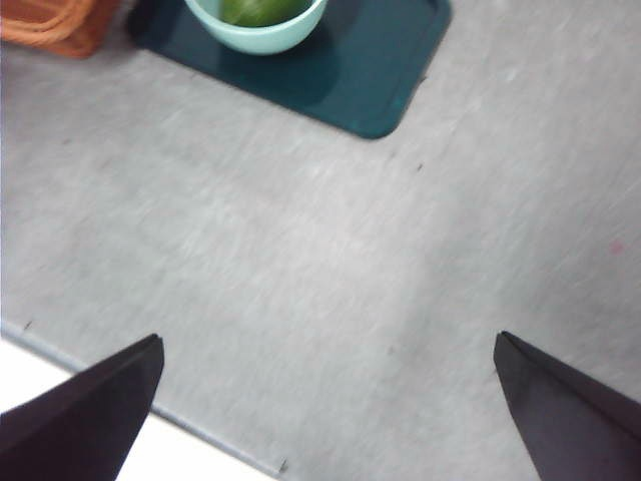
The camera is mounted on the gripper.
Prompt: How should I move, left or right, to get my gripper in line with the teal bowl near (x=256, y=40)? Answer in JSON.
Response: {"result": "left"}

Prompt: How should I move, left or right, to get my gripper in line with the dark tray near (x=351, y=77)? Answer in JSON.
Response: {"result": "right"}

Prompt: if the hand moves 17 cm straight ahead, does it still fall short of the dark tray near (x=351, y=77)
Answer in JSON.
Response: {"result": true}

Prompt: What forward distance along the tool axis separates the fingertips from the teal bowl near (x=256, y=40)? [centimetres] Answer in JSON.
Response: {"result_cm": 27.8}

